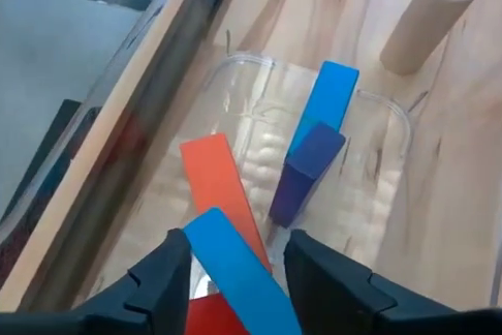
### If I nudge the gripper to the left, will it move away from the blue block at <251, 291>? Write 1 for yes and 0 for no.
1

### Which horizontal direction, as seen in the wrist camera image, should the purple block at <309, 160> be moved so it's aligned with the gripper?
left

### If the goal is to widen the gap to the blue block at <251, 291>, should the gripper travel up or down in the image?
up

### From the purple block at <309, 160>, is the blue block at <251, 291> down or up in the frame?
down

